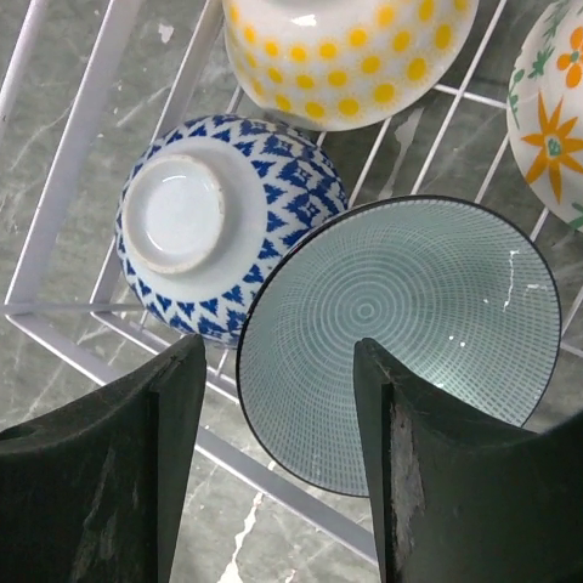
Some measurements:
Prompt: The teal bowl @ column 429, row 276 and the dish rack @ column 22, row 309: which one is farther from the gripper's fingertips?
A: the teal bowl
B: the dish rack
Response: B

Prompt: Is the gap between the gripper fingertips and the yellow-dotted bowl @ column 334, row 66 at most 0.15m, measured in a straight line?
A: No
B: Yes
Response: B

